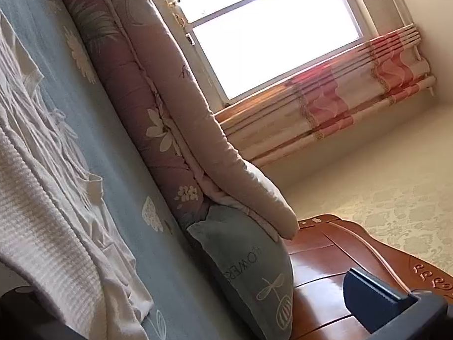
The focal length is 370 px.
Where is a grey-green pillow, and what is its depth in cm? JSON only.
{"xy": [254, 266], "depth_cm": 92.1}
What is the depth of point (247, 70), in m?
2.67
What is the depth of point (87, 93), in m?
0.69
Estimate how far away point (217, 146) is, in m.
1.02
